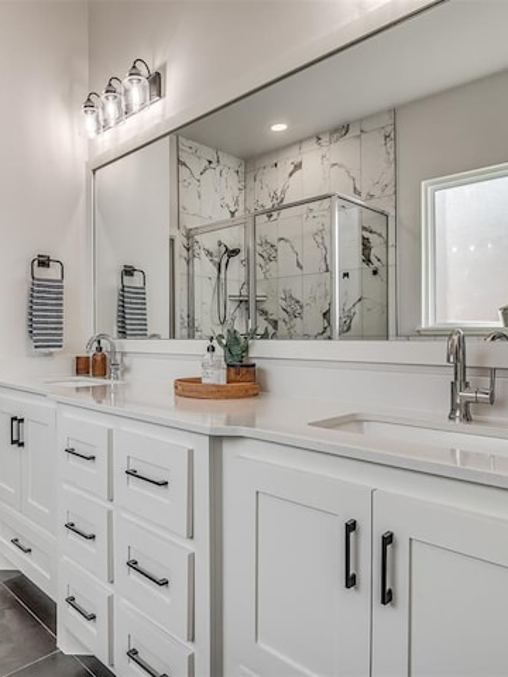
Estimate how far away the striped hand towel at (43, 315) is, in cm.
263.5
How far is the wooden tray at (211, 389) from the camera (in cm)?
179.4
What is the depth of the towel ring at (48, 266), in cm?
267.4
